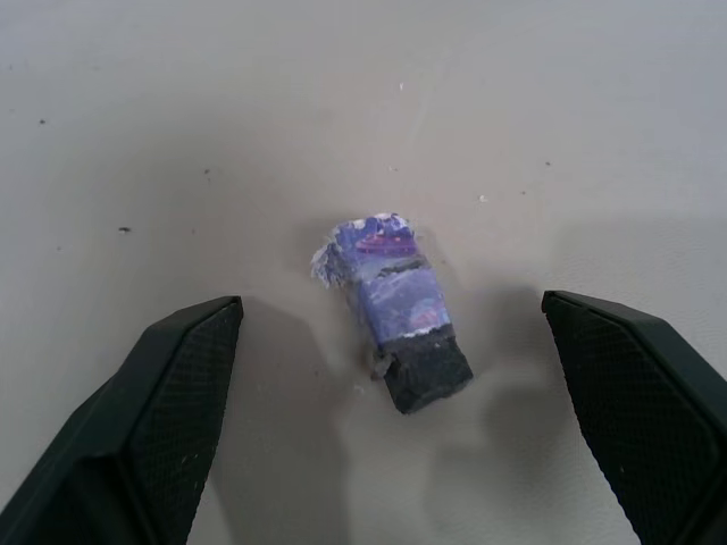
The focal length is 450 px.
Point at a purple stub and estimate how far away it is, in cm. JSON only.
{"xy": [372, 258], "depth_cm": 9.6}
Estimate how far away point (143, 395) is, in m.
0.061
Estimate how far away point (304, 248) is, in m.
0.116
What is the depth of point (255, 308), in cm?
10.8
